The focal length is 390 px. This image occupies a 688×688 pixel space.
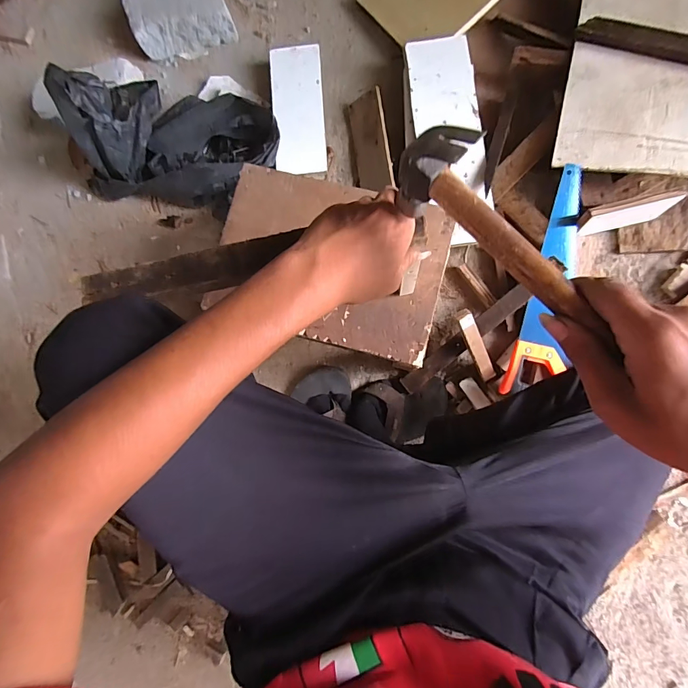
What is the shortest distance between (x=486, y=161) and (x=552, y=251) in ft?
0.66

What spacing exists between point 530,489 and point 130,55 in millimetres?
1109

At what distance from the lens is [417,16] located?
76.5cm

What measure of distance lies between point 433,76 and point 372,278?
63.2 cm

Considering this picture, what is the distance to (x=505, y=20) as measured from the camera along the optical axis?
2.449 ft

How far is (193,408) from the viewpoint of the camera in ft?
0.82

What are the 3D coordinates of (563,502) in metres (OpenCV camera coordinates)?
(0.248, 0.179, 0.439)

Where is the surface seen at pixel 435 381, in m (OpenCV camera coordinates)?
(0.172, 0.071, 0.730)

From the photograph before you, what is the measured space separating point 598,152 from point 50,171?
1.09 metres

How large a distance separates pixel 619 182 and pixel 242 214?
0.66 m

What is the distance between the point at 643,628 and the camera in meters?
0.68

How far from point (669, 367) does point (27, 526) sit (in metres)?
0.35

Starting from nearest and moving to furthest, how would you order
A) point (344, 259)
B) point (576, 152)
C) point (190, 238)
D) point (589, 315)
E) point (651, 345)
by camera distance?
point (651, 345)
point (589, 315)
point (344, 259)
point (576, 152)
point (190, 238)

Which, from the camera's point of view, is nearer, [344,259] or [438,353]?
[344,259]

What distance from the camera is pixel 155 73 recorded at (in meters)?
0.85

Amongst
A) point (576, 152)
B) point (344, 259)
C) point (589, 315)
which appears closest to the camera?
point (589, 315)

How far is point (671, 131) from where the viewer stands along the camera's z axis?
24.86 inches

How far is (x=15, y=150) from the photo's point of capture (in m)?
0.86

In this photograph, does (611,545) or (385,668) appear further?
(611,545)

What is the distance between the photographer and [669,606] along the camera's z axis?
0.68m

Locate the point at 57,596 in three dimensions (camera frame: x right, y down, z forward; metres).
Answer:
(-0.148, 0.131, 0.198)

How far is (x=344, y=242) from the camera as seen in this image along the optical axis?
0.29 meters
